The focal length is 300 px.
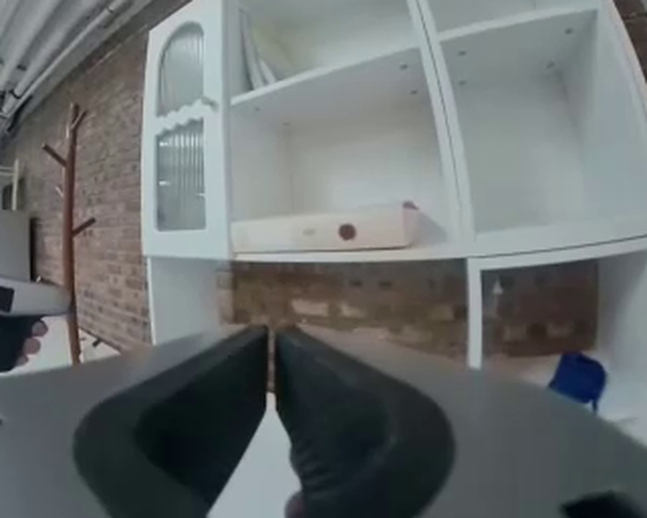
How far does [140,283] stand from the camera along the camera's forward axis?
1.24 m

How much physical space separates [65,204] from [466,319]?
1139mm

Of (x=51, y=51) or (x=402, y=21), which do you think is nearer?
(x=402, y=21)

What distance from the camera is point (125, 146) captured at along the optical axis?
1.21 meters

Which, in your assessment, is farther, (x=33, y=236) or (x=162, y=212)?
(x=33, y=236)

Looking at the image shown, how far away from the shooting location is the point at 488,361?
0.72m

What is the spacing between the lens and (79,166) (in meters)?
1.44

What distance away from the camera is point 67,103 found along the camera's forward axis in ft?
4.96

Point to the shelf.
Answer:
(466, 144)

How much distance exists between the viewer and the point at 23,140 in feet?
6.65

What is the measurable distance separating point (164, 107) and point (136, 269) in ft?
2.91

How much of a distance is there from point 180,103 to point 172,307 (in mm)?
534

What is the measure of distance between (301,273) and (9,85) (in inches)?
117.92

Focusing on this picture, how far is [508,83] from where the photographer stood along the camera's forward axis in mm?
545

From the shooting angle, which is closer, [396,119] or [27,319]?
[27,319]

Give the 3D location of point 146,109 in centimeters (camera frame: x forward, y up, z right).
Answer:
(64.1, 37.6, -46.4)

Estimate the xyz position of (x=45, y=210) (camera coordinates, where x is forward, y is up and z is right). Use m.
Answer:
(1.731, 0.243, -2.094)

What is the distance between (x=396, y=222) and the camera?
0.44 meters
